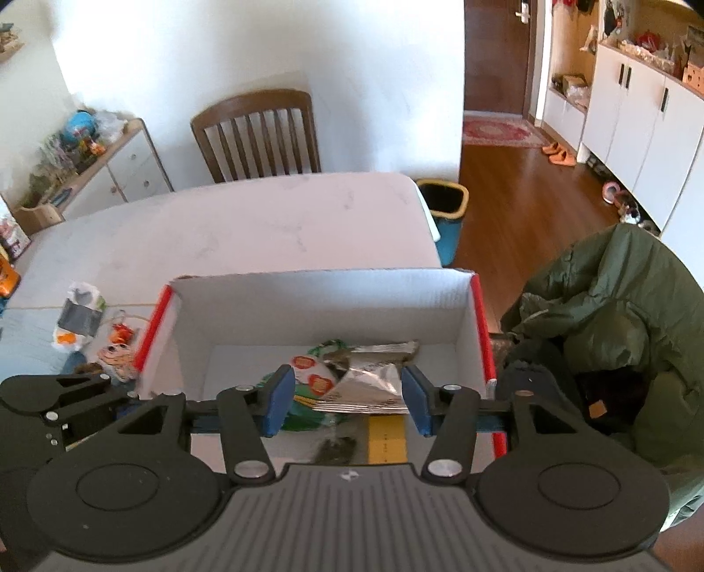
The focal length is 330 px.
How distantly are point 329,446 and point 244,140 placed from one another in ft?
3.381

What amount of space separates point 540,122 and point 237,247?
109.19 inches

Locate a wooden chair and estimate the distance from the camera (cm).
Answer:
(258, 134), 93.7 cm

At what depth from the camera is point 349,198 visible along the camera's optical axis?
0.468 metres

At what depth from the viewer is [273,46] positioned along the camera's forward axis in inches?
28.10

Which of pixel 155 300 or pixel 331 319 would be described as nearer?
pixel 331 319

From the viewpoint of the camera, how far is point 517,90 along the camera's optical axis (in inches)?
82.16

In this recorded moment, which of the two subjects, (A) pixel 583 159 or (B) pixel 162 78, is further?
(A) pixel 583 159

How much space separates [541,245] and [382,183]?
113.3cm

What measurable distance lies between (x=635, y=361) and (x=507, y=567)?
52.0cm

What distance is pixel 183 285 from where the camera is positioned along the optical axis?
27.3cm

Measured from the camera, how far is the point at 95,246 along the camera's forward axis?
47.5cm

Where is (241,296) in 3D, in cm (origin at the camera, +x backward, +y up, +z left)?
(-27.9, 0.8, 10.5)

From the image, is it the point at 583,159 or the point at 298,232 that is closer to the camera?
the point at 298,232

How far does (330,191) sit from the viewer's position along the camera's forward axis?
1.579ft

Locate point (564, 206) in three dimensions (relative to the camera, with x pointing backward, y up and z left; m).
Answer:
(-1.449, 0.536, -1.111)

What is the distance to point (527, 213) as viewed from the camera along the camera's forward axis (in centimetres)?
142.4

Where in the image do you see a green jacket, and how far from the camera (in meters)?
(616, 308), 0.408 meters

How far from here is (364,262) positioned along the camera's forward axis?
391 millimetres
